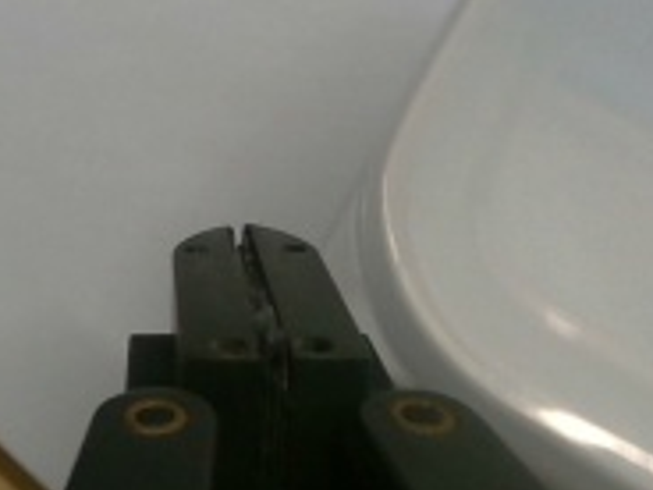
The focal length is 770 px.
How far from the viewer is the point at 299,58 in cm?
19.0

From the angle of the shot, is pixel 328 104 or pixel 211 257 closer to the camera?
pixel 211 257

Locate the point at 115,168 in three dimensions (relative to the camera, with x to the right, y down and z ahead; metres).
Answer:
(-0.049, -0.018, 0.173)

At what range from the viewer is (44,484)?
147mm

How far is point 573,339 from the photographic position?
0.179 meters

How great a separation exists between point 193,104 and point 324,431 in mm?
119

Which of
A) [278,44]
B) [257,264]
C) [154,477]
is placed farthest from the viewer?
[278,44]

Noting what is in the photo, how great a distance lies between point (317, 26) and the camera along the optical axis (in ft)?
0.639

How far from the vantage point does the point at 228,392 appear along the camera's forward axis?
7.9 centimetres

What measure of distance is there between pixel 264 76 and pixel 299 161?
0.081 ft

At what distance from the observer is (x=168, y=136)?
17.8cm

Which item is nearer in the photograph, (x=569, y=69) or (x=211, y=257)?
(x=211, y=257)

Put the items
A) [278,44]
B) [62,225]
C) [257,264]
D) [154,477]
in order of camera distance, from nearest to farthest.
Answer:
[154,477], [257,264], [62,225], [278,44]

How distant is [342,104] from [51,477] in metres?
0.106

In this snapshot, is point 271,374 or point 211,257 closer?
point 271,374

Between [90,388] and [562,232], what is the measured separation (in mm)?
111

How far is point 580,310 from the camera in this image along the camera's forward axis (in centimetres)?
18.2

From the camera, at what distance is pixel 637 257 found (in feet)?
0.620

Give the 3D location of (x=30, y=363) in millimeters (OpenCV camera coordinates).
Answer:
(-62, 25, 153)

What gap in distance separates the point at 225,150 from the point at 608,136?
0.091 meters

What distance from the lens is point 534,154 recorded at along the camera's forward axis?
194 millimetres

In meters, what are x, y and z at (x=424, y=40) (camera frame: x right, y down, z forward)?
(0.023, -0.050, 0.196)

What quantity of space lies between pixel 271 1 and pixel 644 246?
105 mm
